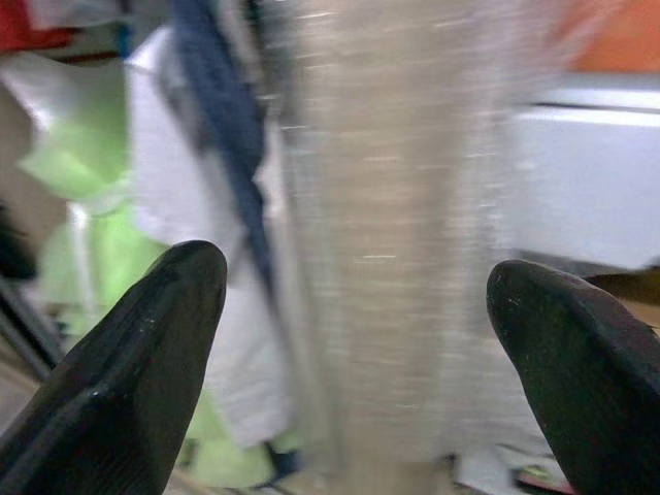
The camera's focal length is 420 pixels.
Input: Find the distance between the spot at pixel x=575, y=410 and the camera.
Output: 70 mm
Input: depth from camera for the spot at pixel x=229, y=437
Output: 564 mm
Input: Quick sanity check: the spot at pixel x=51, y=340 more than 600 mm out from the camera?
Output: Yep
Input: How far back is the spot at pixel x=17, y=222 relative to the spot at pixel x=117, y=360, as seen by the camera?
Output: 802 mm
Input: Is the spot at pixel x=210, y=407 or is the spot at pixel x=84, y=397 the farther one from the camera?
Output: The spot at pixel x=210, y=407
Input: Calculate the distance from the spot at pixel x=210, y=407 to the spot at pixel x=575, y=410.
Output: 545 mm
